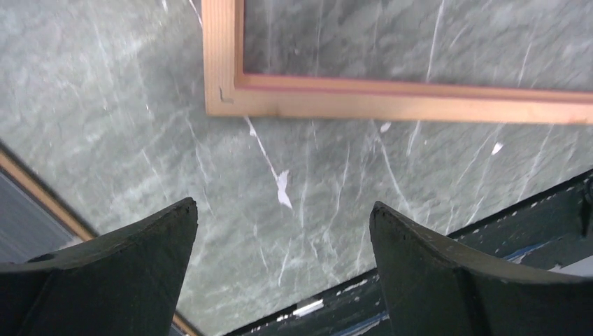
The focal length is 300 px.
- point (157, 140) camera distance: 0.182 metres
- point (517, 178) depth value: 0.267 metres
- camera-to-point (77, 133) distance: 0.170 metres
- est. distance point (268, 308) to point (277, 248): 0.072 metres
